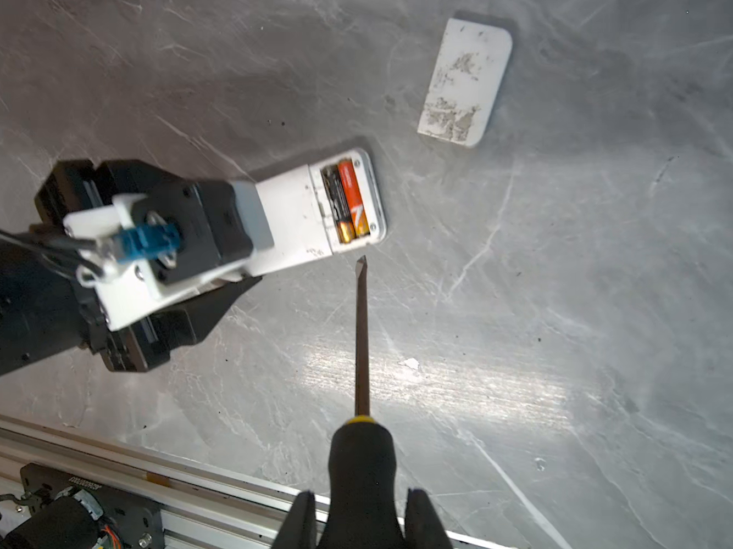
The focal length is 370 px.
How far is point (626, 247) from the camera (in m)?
0.201
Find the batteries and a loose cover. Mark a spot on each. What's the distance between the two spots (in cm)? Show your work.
Batteries: pixel (346, 202), depth ≈ 23.1 cm
Loose cover: pixel (466, 82), depth ≈ 19.9 cm
Gap in the image plane ≈ 8.4 cm
Depth gap = 23.1 − 19.9 = 3.2 cm
Total distance = √(gap in the image plane² + depth gap²) = √(8.4² + 3.2²) = 9.0 cm
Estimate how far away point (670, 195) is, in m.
0.190
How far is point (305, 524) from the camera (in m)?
0.080
